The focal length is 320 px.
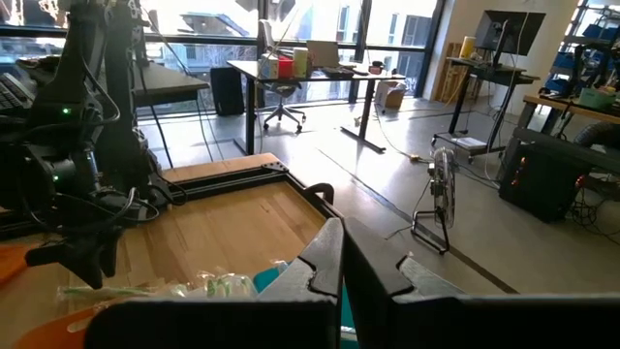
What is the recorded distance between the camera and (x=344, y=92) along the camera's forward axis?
4.746 meters

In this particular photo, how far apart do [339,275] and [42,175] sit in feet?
1.435

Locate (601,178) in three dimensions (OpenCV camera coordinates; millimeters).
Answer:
(2499, 45, 2731)

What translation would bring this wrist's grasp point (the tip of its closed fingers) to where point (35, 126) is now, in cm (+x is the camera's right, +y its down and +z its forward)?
(-38.1, -8.1, 30.1)

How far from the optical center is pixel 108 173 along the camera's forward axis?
0.637m

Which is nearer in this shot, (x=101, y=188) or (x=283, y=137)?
(x=101, y=188)

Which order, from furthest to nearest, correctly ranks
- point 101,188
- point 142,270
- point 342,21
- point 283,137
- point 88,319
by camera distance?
point 342,21, point 283,137, point 142,270, point 101,188, point 88,319

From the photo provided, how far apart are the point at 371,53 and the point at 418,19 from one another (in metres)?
0.985

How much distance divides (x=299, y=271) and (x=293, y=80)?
2.579 m

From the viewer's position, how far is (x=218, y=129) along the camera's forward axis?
11.192 feet

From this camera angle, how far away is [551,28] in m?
3.952

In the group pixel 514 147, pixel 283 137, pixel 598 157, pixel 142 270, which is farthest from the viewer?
pixel 283 137

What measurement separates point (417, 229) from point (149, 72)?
1.828m

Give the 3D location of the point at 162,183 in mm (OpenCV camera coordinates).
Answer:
(-357, 23, 727)

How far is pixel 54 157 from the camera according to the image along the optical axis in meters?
0.393

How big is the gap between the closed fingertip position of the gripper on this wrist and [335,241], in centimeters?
2.7

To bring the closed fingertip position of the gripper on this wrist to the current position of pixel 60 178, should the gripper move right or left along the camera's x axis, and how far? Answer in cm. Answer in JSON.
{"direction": "left", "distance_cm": 32.8}

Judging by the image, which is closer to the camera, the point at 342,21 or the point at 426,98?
the point at 342,21

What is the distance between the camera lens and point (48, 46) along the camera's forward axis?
2751 mm

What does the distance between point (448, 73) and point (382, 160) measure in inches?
109.89

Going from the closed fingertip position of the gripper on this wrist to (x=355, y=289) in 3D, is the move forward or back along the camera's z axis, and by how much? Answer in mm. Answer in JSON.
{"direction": "back", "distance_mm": 23}

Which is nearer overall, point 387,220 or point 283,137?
point 387,220

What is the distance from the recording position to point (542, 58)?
4077 millimetres

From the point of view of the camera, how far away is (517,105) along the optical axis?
4162 mm

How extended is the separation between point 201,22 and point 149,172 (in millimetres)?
3332

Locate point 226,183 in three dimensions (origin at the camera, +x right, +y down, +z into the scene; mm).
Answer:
(-236, 26, 827)

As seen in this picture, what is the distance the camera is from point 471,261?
1.935 meters
